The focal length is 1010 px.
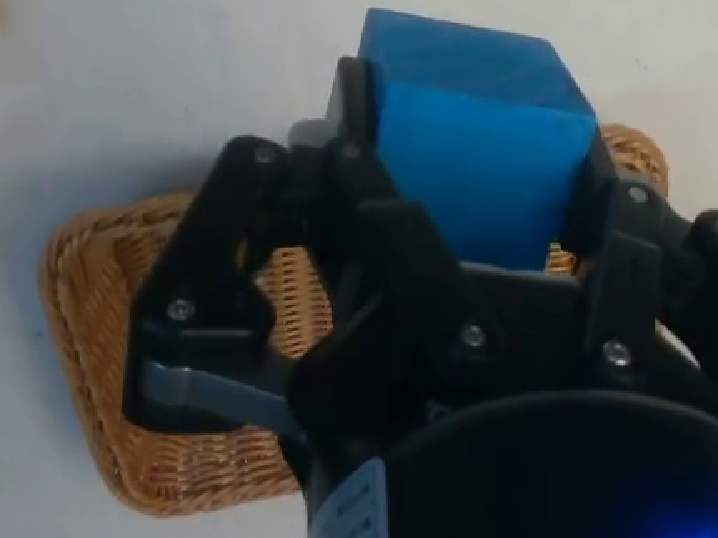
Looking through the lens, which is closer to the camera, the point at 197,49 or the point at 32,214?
the point at 197,49

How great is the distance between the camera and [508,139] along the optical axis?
197 millimetres

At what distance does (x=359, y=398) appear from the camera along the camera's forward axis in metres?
0.139

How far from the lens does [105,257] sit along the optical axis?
1.623ft

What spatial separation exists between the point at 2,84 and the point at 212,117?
3.77 inches

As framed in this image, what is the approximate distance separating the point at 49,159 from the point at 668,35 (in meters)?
0.306

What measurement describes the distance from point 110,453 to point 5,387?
0.088 metres

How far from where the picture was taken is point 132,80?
46.9cm

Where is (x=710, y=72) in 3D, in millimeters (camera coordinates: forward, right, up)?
(514, 176, 98)

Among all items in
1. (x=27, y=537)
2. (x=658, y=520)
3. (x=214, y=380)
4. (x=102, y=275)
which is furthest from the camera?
(x=27, y=537)

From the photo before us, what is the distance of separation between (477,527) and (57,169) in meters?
0.418

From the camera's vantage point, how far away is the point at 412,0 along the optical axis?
1.535 feet

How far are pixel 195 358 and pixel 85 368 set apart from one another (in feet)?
1.142

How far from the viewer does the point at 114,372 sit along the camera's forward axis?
1.670ft

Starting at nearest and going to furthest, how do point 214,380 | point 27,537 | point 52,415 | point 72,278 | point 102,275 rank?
point 214,380 → point 72,278 → point 102,275 → point 52,415 → point 27,537

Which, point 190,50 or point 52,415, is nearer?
point 190,50

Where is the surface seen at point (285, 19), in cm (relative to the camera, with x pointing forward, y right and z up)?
(46.3, -3.4, 11.4)

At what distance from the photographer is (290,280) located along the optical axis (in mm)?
533

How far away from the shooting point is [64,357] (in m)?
0.475

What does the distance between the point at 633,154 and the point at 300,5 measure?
16.7cm

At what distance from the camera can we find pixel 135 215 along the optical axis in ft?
1.444

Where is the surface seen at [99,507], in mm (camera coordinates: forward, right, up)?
(622, -160, -146)

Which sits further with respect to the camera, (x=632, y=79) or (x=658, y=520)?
(x=632, y=79)
